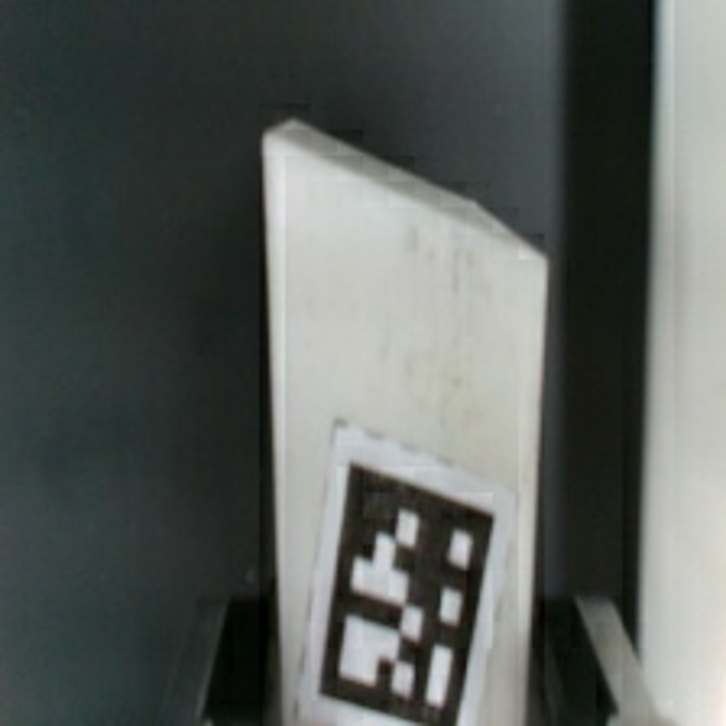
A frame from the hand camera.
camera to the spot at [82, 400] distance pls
Estimated at 10.7 cm.

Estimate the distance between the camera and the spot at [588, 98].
About 10.3 cm.

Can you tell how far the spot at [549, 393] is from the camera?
Roughly 11.2 cm.

